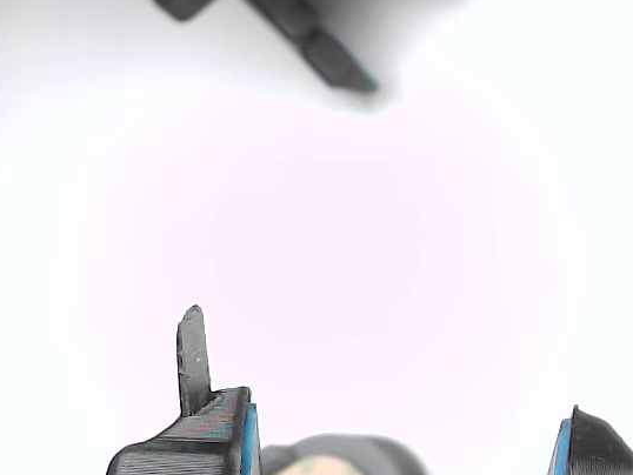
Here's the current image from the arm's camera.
farther of pixel (x=195, y=1) and pixel (x=610, y=268): pixel (x=195, y=1)
distance between pixel (x=344, y=273) and pixel (x=417, y=437): 85 millimetres
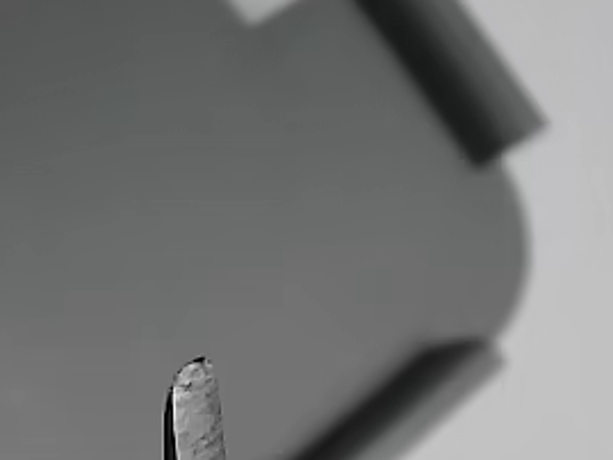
farther of pixel (x=557, y=242) and pixel (x=242, y=48): pixel (x=557, y=242)
distance between pixel (x=208, y=14) and pixel (x=153, y=19): 13 millimetres
